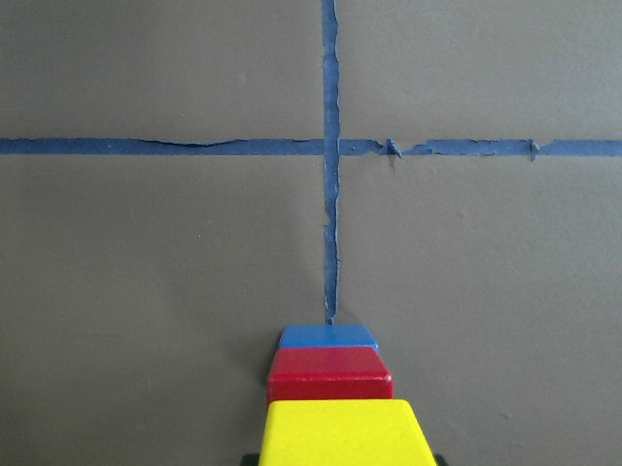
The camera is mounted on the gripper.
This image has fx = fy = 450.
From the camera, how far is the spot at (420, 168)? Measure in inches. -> 10.9 inches.
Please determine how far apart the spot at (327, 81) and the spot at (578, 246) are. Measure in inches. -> 7.4 inches.
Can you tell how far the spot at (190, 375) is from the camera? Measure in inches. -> 10.7 inches.
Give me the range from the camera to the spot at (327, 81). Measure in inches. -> 10.9 inches.
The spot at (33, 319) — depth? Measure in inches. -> 10.6 inches.
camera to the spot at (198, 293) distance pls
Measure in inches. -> 10.8 inches.
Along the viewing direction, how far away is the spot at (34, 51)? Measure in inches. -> 10.7 inches.
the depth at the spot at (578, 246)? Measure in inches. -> 11.1 inches.
